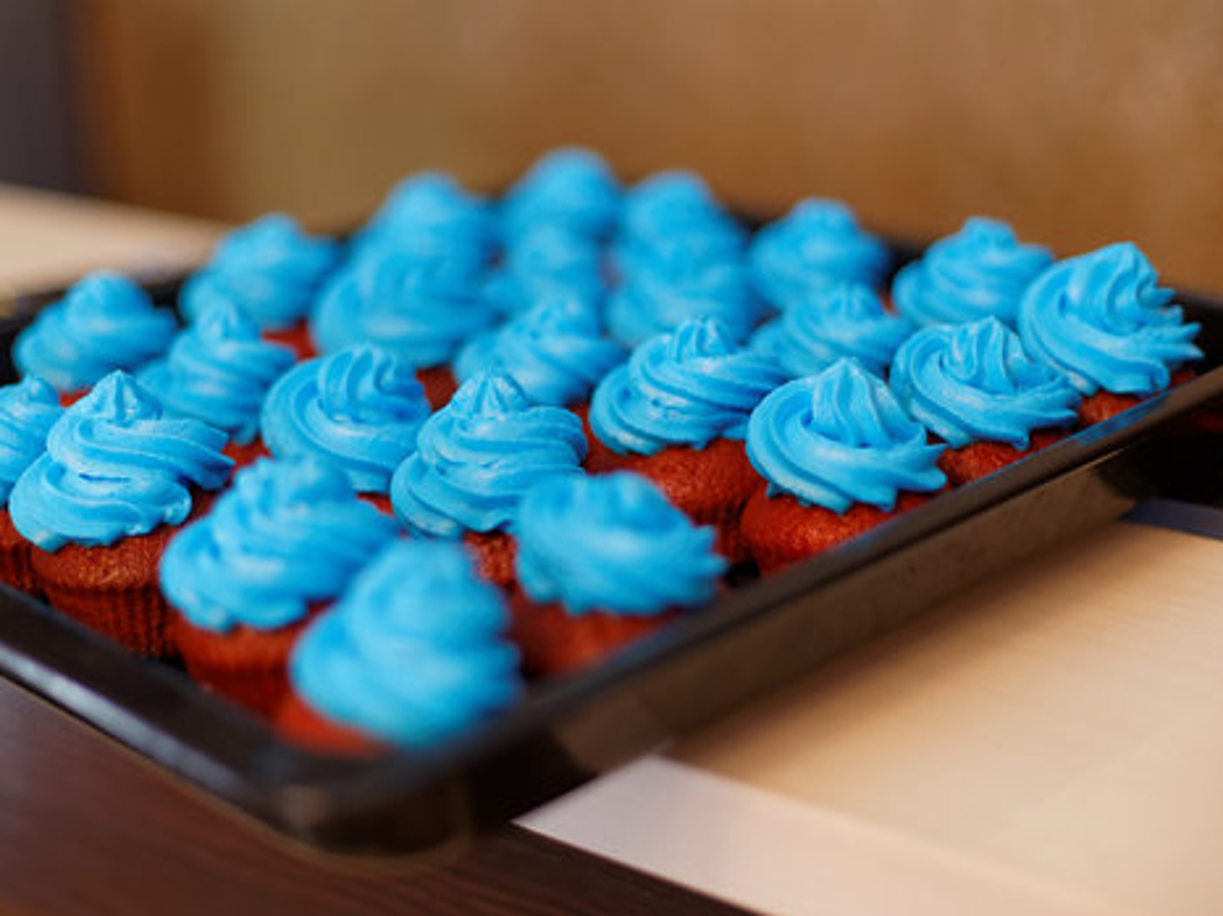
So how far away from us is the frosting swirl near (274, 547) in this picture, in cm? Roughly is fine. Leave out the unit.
60
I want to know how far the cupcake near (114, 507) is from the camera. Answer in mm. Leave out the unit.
658
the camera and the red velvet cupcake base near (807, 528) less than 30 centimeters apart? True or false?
False
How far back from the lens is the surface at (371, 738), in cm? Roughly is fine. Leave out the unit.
54
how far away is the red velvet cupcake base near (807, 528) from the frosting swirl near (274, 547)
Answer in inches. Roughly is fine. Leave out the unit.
6
